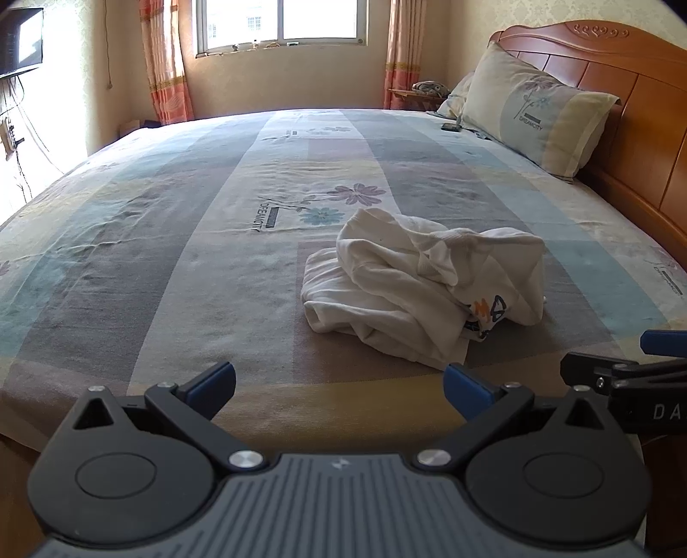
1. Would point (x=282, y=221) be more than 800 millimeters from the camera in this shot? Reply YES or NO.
NO
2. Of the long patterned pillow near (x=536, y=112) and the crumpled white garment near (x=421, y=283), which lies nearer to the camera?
the crumpled white garment
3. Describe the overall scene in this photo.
The photo shows a bedroom with a large bed covered by a sheet with broad bands of color and flower prints, and a crumpled white cloth item lying on it. A window with patterned curtains is at the far side of the room, and a screen is mounted on the left wall. Dark gripper parts with blue pads are visible along the bottom and right edges.
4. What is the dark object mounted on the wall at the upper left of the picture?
A flat screen, likely a TV
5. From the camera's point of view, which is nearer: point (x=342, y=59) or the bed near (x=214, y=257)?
the bed near (x=214, y=257)
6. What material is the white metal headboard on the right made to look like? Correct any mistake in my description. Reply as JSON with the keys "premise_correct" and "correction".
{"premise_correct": false, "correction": "The headboard is not white metal; it is reddish-brown and looks like wood."}
